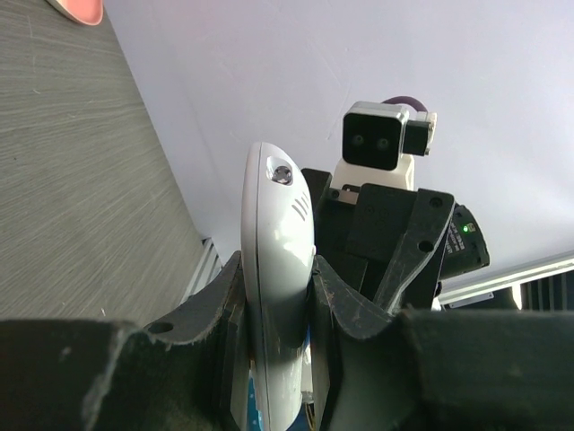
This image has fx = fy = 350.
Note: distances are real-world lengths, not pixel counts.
The Euclidean distance from point (134, 107) to point (378, 108) measures 468 millimetres.
Seen from the camera, point (75, 156) lies at a depth of 383 millimetres.
In camera coordinates, point (477, 245) has a depth of 275 millimetres.
The distance from the camera to point (51, 13) comes out to 414 millimetres.
Point (134, 107) appears at a camera distance of 571 millimetres.
